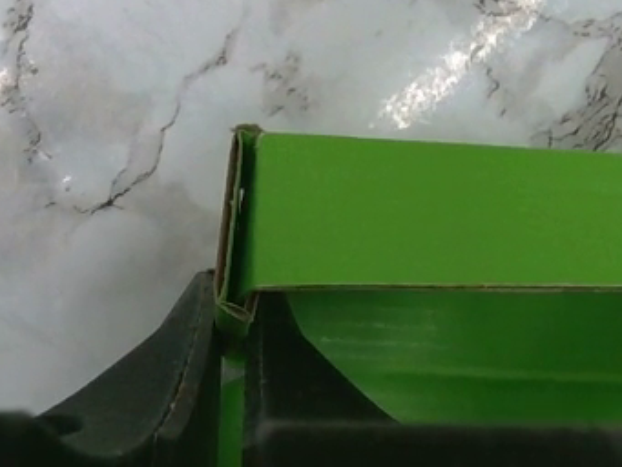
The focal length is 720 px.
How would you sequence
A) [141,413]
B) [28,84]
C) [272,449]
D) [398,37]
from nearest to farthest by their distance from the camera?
[272,449] < [141,413] < [28,84] < [398,37]

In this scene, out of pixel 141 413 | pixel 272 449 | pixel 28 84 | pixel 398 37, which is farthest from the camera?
pixel 398 37

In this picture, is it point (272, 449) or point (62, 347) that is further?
point (62, 347)

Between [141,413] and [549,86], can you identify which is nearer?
[141,413]

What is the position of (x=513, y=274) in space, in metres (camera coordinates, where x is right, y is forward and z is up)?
(0.026, 0.094, -0.005)

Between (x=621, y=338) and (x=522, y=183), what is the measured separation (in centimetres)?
10.1

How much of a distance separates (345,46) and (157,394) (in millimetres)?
118

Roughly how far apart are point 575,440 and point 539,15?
0.178 meters

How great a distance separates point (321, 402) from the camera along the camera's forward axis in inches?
3.24

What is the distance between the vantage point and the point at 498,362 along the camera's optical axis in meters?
0.179

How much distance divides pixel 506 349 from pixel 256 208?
106 mm

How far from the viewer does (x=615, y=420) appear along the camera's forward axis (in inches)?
6.89

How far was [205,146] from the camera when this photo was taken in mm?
173

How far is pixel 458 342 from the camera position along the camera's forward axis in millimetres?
177

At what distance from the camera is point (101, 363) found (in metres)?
0.175

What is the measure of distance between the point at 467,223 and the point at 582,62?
124 mm

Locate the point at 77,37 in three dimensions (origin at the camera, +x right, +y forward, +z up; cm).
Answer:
(-5.4, 16.0, 4.5)

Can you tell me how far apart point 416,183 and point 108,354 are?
10.8 cm

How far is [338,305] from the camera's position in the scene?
0.567ft

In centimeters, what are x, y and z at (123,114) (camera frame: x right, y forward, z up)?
(-4.5, 16.6, 2.8)

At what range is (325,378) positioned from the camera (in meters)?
0.091

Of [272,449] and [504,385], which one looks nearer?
[272,449]

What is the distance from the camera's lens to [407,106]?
0.185 m
